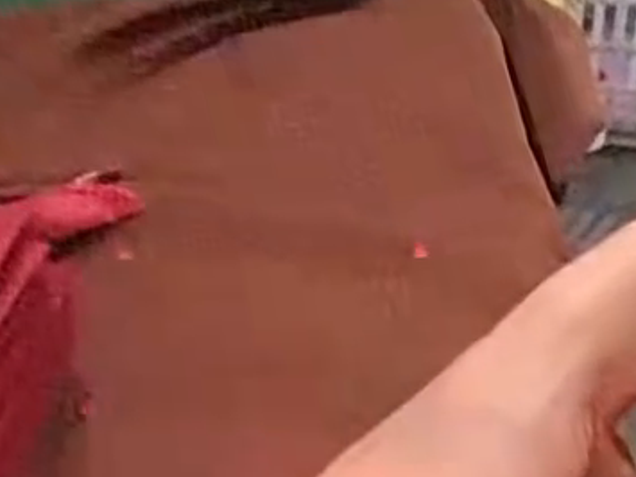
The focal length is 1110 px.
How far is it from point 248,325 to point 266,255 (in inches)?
1.16

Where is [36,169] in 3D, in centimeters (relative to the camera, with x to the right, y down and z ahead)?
(-12.1, -3.0, 48.2)

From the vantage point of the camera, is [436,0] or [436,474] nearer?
[436,474]

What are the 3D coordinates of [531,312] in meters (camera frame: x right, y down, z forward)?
(0.057, 0.020, 0.297)

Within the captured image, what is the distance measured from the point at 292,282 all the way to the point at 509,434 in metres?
0.189

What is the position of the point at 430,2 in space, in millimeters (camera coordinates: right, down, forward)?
(53, -111, 520)

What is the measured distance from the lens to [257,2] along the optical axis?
0.515m

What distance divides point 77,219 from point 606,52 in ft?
2.600

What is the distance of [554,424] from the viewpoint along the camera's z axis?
0.905 feet

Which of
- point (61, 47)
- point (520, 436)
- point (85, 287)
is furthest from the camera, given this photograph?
point (61, 47)

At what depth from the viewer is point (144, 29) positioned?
516 mm

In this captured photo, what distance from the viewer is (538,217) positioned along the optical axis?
0.468 m

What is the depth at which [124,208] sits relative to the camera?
0.452 m

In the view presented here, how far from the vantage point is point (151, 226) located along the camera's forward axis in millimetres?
453

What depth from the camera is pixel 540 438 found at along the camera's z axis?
10.84 inches

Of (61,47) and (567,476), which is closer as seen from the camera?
(567,476)

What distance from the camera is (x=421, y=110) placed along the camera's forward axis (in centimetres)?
48.9

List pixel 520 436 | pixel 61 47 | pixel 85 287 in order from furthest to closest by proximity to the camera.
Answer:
pixel 61 47 → pixel 85 287 → pixel 520 436

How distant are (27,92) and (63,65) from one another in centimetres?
2.2

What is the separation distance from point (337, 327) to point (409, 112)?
0.104 meters

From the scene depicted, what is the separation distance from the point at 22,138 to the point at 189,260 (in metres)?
0.098

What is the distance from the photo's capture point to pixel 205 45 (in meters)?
0.515

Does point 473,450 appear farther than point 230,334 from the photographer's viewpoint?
No
